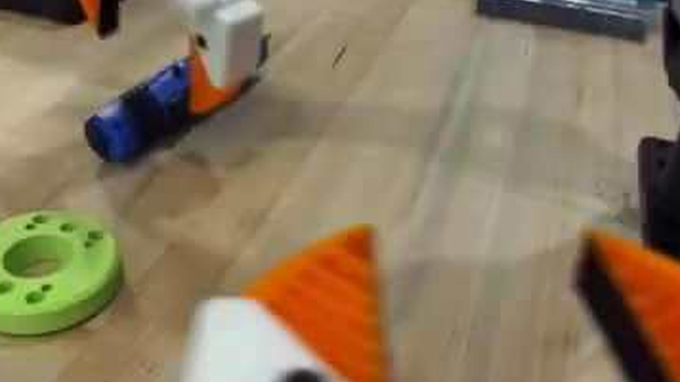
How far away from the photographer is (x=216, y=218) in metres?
0.460

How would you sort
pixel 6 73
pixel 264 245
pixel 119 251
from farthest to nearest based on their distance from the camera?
pixel 6 73
pixel 264 245
pixel 119 251

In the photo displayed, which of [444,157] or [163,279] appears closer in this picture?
[163,279]

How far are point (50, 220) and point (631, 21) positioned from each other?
0.621 m

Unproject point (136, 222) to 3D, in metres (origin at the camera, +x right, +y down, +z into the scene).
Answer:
(-0.134, 0.021, 0.451)

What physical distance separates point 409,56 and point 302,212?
0.286 metres

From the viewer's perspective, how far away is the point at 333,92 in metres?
0.625

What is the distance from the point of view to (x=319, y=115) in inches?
23.11

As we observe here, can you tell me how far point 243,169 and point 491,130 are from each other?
0.214 m

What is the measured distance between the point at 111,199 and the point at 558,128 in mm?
370

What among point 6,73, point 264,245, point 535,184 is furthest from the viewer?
point 6,73

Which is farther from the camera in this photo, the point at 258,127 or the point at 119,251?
the point at 258,127

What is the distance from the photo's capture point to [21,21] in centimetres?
69.8

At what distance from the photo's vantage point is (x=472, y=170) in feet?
1.757

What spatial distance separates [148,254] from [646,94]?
491 mm

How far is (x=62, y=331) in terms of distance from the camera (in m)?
0.367

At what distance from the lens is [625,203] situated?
0.515 m

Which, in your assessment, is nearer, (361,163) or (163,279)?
(163,279)

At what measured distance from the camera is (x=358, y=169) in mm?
525

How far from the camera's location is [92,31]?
68.9cm

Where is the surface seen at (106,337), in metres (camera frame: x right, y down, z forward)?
(-0.126, 0.079, 0.367)

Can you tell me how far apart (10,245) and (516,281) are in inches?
11.91

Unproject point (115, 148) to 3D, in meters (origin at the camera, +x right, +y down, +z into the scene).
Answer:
(-0.159, -0.030, 0.488)
